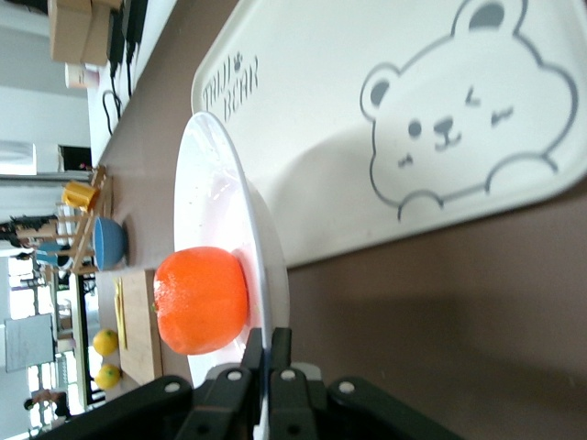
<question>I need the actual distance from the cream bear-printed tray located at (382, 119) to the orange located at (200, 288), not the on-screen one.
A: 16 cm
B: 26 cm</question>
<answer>A: 16 cm</answer>
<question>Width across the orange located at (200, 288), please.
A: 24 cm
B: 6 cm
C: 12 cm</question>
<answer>B: 6 cm</answer>
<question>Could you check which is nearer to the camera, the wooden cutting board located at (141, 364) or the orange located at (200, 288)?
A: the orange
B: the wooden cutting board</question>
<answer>A: the orange</answer>
